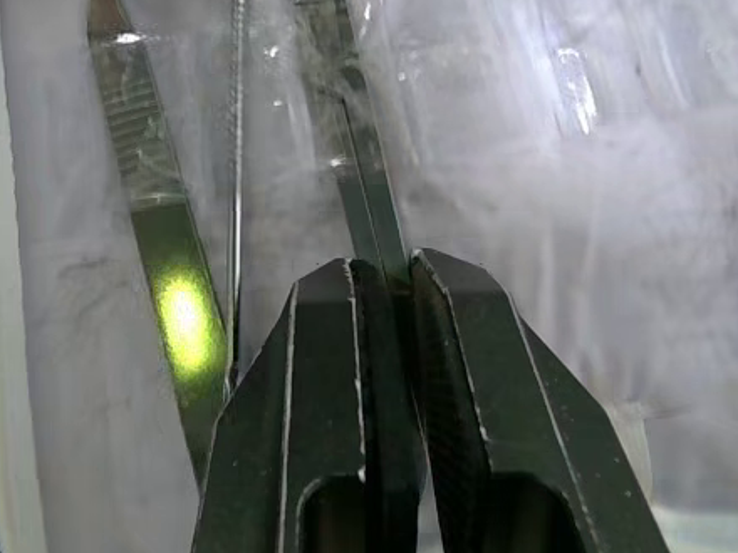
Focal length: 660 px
From where the picture was taken, the surface at <348, 408> is about 6 centimetres away.
Looking through the camera, the surface at <202, 113> is about 11 centimetres away.
The distance between the lens and the surface at <94, 444> is 11 centimetres.
Measured from the camera, the surface at <547, 39> is 12 centimetres away.
The z-distance from the camera to the surface at <208, 369> is 11 centimetres.
The segment joining the surface at <547, 39> and the surface at <94, 444> has a length of 11 centimetres.
From the look of it, the surface at <188, 456> is 11 centimetres from the camera.
The depth of the surface at <569, 9> is 12 centimetres.
